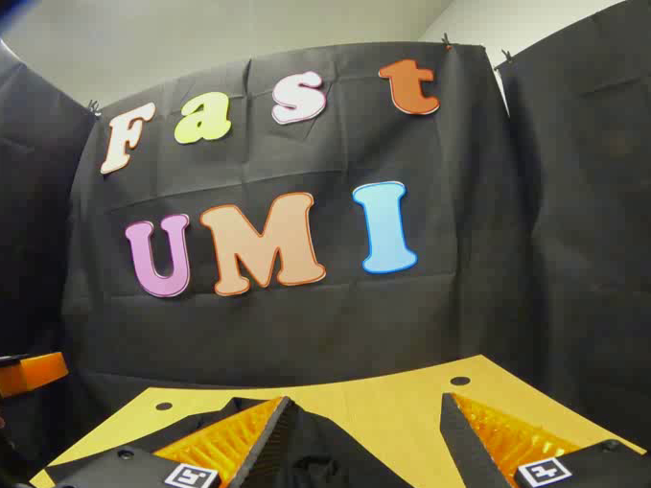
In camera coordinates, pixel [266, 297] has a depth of 92.7 cm.
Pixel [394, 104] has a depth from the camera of 93.5 cm.
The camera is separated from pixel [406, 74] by 94.2 cm.
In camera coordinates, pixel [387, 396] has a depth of 67.5 cm.
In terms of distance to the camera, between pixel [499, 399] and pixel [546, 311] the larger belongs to pixel [546, 311].
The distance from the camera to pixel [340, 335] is 89.0 cm.
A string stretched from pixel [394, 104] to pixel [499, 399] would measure 100.5 cm.
